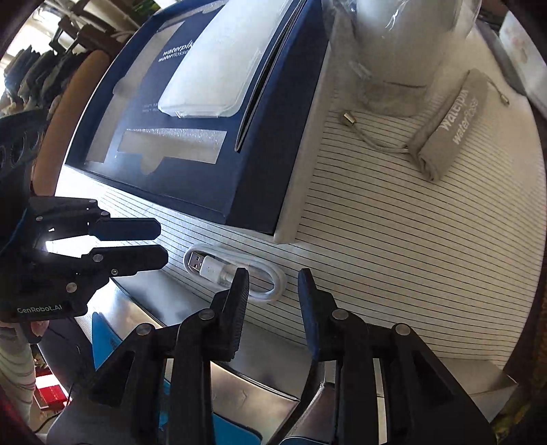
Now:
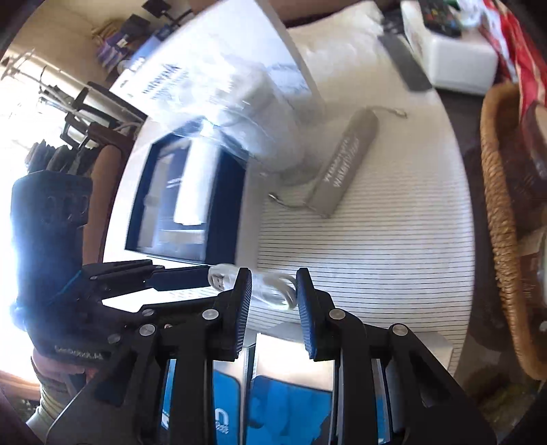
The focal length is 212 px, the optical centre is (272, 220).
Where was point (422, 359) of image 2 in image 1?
on the gripper
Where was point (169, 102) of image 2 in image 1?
out of view
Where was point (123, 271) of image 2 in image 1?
moved
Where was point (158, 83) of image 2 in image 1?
out of view
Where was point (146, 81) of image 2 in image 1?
out of view
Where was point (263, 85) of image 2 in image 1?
out of view
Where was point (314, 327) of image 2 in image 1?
on the gripper
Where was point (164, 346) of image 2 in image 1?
on the gripper
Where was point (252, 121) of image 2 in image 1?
out of view
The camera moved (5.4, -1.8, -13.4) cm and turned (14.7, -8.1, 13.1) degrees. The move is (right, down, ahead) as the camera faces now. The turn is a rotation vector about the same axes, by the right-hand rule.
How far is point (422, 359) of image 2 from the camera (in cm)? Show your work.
In image 1: it moves with the camera, so can't triangulate
Estimated depth ≈ 4.9 cm
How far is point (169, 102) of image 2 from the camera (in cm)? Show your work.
In image 1: out of view, so can't triangulate
Estimated depth ≈ 24.1 cm
